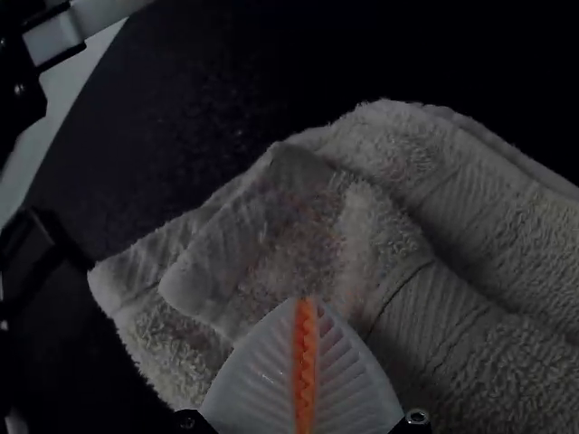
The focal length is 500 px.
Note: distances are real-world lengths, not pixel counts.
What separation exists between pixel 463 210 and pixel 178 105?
20.7cm

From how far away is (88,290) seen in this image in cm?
29.9

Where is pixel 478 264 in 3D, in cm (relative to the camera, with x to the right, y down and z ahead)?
(5.3, 1.1, 13.8)

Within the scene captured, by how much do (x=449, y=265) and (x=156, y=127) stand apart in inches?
8.78

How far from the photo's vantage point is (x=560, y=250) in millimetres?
125

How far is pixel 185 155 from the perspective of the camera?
10.59 inches

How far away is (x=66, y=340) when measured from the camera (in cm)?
30.2

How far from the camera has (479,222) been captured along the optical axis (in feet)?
0.46

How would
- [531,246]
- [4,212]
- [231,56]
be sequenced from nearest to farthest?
[531,246], [231,56], [4,212]

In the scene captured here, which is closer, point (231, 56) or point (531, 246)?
point (531, 246)

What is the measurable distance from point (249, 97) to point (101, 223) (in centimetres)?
14.0

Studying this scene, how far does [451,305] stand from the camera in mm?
124

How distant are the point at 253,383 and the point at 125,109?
0.966 ft

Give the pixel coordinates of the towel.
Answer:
[389,227]

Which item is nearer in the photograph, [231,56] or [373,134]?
[373,134]

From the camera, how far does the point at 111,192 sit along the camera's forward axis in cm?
31.7

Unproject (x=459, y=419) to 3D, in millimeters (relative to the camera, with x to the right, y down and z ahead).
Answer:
(41, 48, 111)

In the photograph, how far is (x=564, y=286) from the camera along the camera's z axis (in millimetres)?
120
